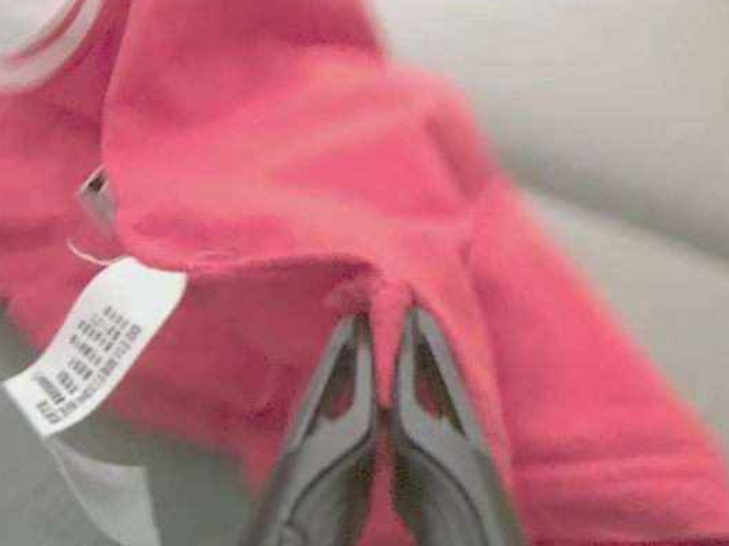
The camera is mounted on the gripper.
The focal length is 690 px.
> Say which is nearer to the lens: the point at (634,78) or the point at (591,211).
The point at (591,211)
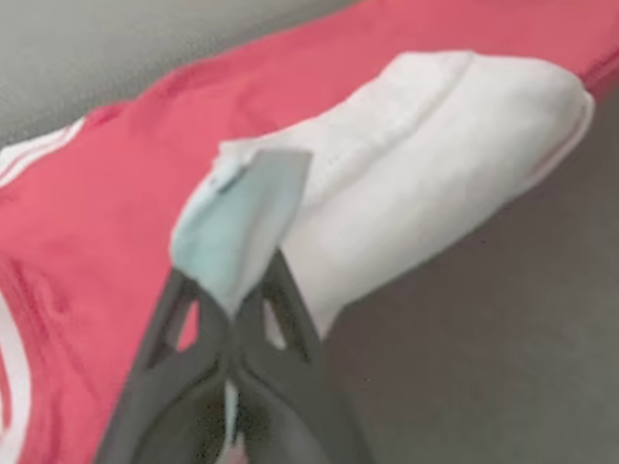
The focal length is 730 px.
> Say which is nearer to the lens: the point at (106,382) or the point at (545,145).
The point at (545,145)
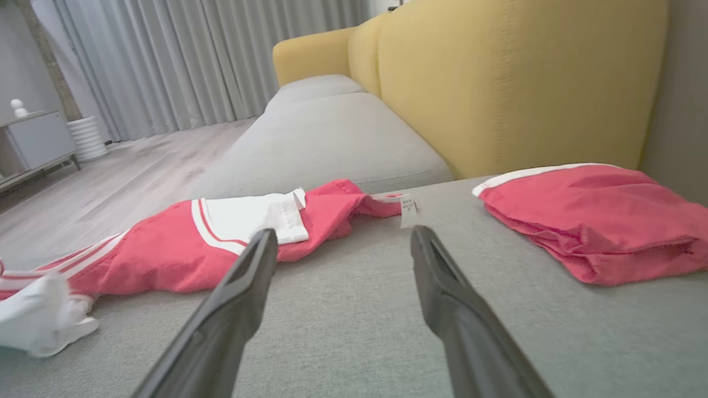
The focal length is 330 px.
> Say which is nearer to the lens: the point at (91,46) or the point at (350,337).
The point at (350,337)
